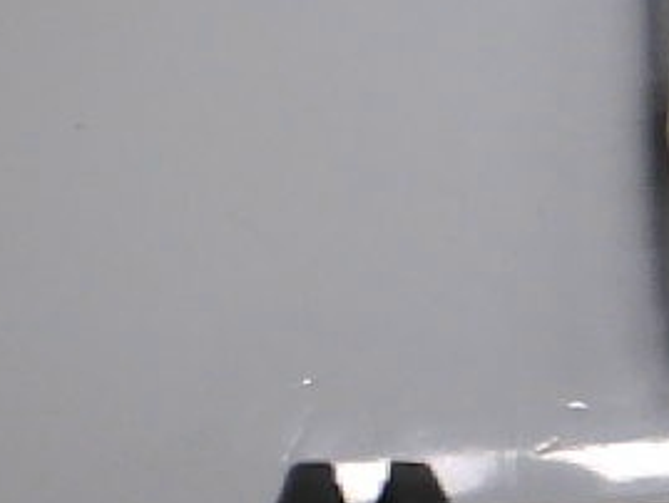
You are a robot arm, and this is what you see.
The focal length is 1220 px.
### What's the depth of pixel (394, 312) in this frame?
roughly 35.0 cm

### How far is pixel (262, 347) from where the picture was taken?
roughly 34.6 cm

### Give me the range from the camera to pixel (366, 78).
roughly 36.8 cm

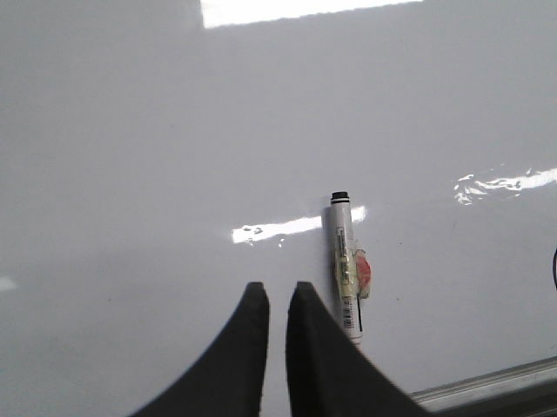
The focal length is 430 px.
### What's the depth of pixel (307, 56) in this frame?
roughly 37.2 cm

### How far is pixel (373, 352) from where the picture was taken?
roughly 34.7 cm

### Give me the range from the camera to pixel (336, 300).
roughly 34.8 cm

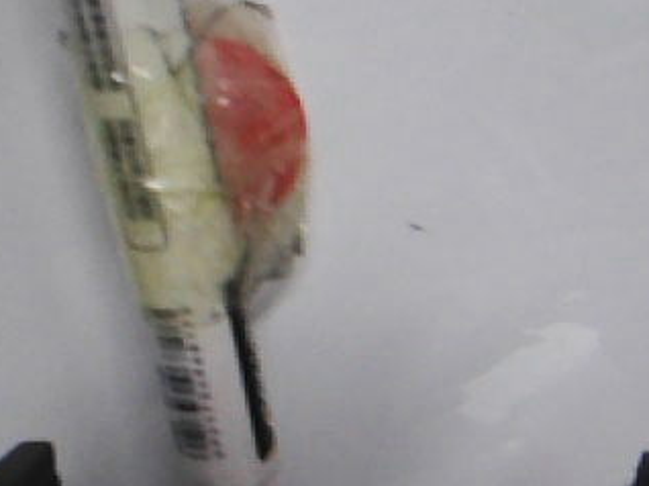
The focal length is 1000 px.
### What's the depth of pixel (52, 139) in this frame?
roughly 14.4 cm

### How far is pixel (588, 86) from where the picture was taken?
roughly 16.5 cm

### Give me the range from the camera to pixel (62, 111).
roughly 14.3 cm

